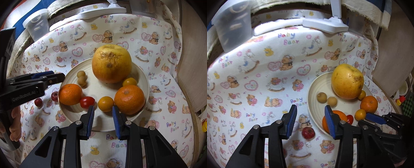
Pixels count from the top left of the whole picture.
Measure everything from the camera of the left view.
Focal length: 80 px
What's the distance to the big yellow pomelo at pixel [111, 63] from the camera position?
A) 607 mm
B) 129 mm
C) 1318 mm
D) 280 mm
B
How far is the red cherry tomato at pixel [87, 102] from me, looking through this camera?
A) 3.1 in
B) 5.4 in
B
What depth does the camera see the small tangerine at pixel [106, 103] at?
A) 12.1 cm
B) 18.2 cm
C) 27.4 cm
A
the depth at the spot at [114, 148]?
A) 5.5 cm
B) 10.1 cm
B
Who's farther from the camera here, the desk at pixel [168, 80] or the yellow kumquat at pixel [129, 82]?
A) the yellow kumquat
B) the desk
B
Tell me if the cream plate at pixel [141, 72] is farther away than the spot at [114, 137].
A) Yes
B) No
A
